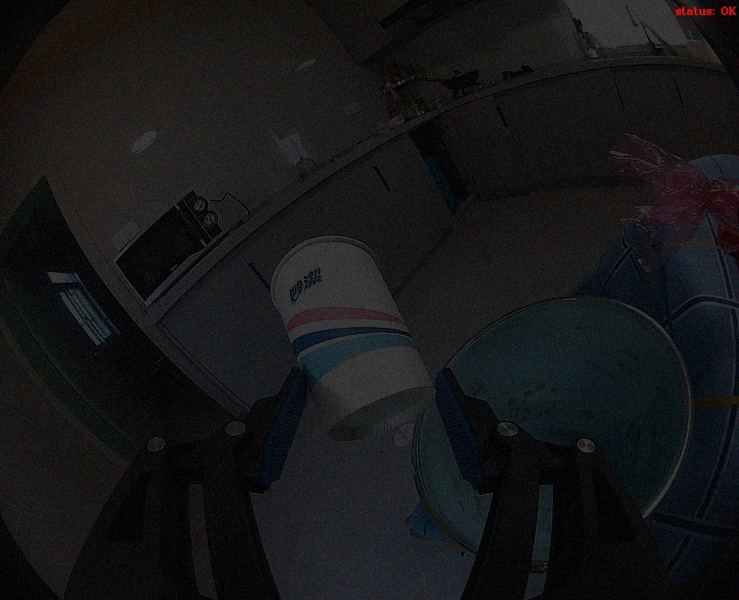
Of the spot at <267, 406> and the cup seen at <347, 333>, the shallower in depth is the spot at <267, 406>.
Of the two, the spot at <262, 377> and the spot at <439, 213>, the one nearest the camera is the spot at <262, 377>.
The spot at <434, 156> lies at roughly 1.837m from the camera.
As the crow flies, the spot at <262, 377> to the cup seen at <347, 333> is 1.078m.
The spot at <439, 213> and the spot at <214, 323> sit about 1.391m from each other.
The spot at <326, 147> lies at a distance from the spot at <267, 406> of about 2.041m.
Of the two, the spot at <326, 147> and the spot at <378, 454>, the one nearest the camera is the spot at <378, 454>.
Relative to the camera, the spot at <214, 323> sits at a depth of 0.928m.
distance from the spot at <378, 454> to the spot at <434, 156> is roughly 1.902m
